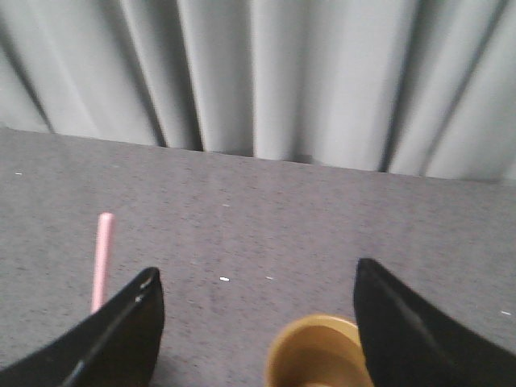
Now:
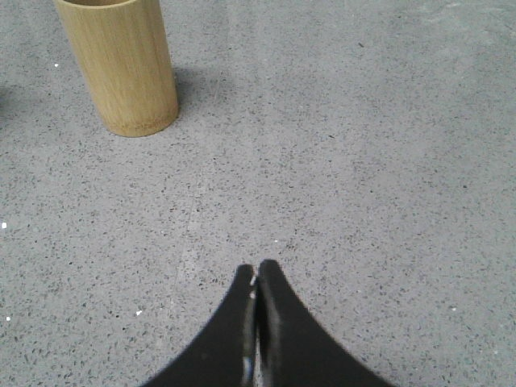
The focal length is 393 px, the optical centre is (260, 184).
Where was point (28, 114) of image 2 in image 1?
out of view
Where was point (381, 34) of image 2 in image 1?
out of view
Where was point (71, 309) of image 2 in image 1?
out of view
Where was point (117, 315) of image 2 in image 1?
out of view
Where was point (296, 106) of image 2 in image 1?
out of view
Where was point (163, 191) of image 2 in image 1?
out of view
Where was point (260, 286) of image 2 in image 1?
on the gripper
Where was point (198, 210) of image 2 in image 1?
out of view
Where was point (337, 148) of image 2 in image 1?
out of view
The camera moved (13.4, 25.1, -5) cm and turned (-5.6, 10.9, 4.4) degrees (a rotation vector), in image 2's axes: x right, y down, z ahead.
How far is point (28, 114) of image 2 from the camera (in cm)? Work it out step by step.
Match in image 1: out of view, so can't triangulate
Depth ~ 40.5 cm
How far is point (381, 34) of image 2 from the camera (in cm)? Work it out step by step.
Match in image 1: out of view, so can't triangulate
Depth ~ 50.9 cm
